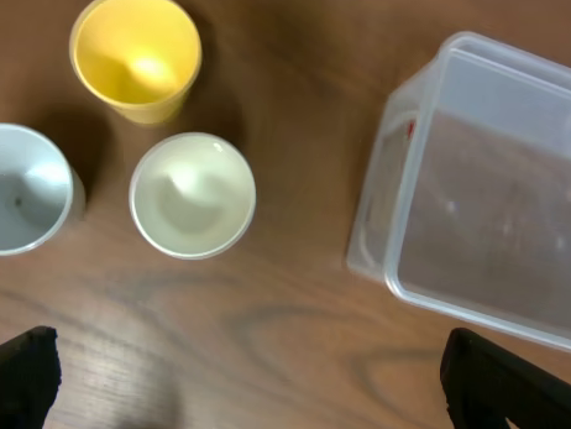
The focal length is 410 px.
**Question:** What left-right and up-down translation of the end effector aligns it with the yellow cup seen at (134,40), leaving depth alone? Answer in a sentence.
**Answer:** The in-plane displacement between the gripper axis and the yellow cup seen at (134,40) amounts to 0.088 m to the left and 0.054 m up.

**Question:** What's the horizontal offset of the container seen at (493,231) from the tool tip in this view? Answer in a sentence.
**Answer:** In the left-right direction, the container seen at (493,231) is displaced from the claw by 0.224 m to the right.

**Question:** Compute the lateral displacement of the white cup seen at (4,187) from the center of the fingertips. Answer in a sentence.
**Answer:** The horizontal offset in the image from the tool tip to the white cup seen at (4,187) is 0.186 m to the left.

**Question:** Along the gripper's pointing direction, would the yellow cup seen at (134,40) lie beyond a 0.4 m advance?
**Answer:** no

**Question:** Project the fingertip-to-container seen at (493,231) vector onto the approach axis: how long is it? Answer in a sentence.
**Answer:** The forward distance from the fingertips along the gripper's axis to the container seen at (493,231) is 0.257 m.

